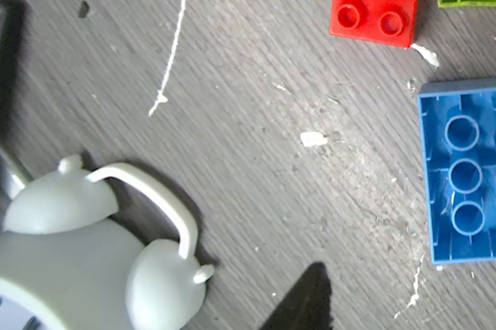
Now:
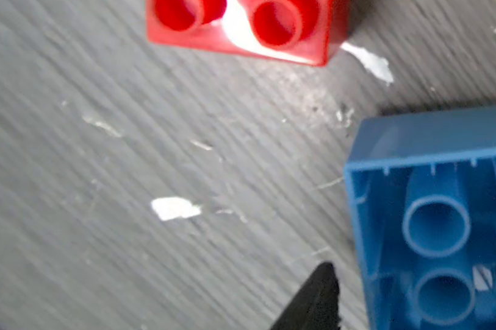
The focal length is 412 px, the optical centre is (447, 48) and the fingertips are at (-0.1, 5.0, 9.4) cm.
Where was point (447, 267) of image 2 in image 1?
[466, 158]
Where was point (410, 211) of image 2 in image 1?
[448, 124]
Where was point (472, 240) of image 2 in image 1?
[480, 145]
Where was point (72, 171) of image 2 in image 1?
[261, 114]
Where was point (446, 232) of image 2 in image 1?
[467, 138]
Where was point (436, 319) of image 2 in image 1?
[460, 190]
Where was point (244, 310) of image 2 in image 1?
[345, 208]
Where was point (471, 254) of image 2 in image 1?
[480, 156]
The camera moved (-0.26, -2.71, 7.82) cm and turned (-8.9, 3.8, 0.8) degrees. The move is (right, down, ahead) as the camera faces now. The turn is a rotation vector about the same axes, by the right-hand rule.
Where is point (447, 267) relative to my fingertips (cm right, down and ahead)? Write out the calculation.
Same point in image 1: (466, 158)
Lens distortion: small
With the camera's turn undone = (466, 158) rotated by (8.9, -3.8, -0.8) degrees = (440, 91)
Disparity in y = 91 - 267 = -176 px
Pixels from centre = 91 - 48 = 43 px
Depth = (focal length · move down - pixels from centre · move ahead) / disparity = (412 · (-2.71) - 43 · 7.82) / (-176) = (-1116.52 - 336.26) / (-176) = -1452.78 / (-176) = 8.3 cm
Right of the camera ≈ 0.0 cm
Down from the camera ≈ 4.1 cm
Offset = (right, down, depth) - fingertips = (0.0, 4.1, 8.3) - (-0.1, 5.0, 9.4) = (0.1, -0.9, -1.1) cm
Would closing now pinch that exact spot? maybe
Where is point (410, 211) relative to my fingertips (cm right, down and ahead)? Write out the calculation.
Same point in image 1: (448, 124)
Lens distortion: small
With the camera's turn undone = (448, 124) rotated by (8.9, -3.8, -0.8) degrees = (421, 59)
Disparity in y = 59 - 211 = -152 px
Pixels from centre = 59 - 48 = 11 px
Depth = (focal length · move down - pixels from centre · move ahead) / disparity = (412 · (-2.71) - 11 · 7.82) / (-152) = (-1116.52 - 86.02) / (-152) = -1202.54 / (-152) = 7.9 cm
Right of the camera = (x - centre x) · depth / focal length = (410 - 447) · 7.9 / 412 = -0.7 cm
Down from the camera = (y - centre y) · depth / focal length = (211 - 48) · 7.9 / 412 = 3.1 cm
Offset = (right, down, depth) - fingertips = (-0.7, 3.1, 7.9) - (-0.1, 5.0, 9.4) = (-0.6, -1.9, -1.5) cm
Would closing now pinch that exact spot? no
